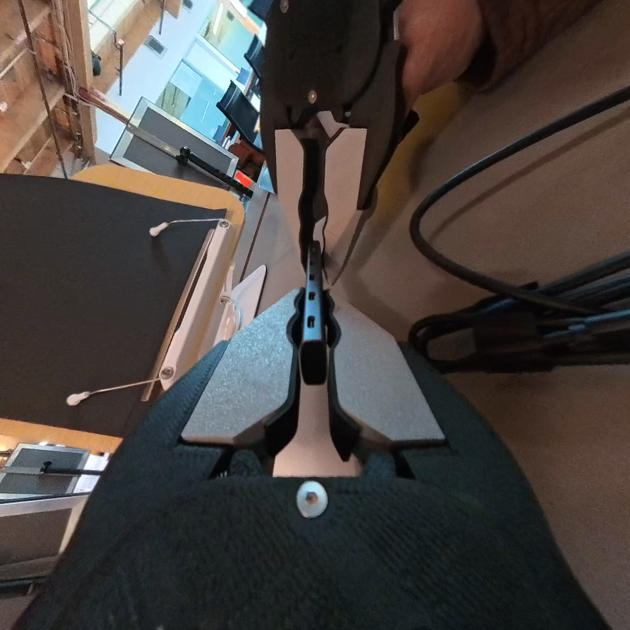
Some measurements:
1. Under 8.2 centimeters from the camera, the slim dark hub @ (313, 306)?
no
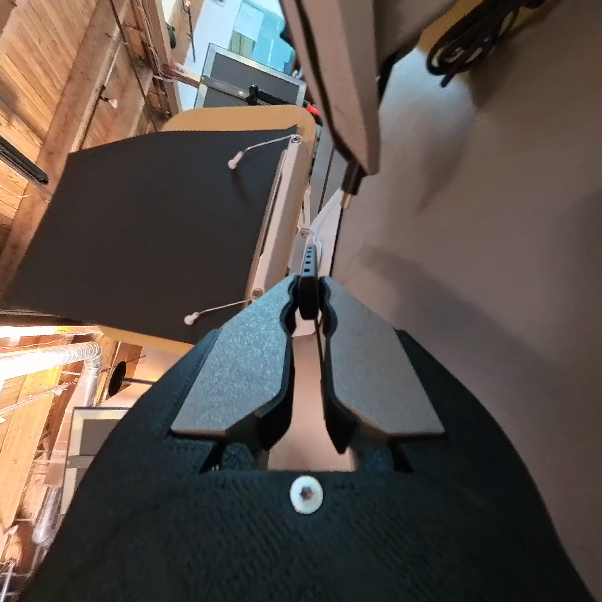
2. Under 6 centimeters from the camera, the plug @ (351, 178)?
no
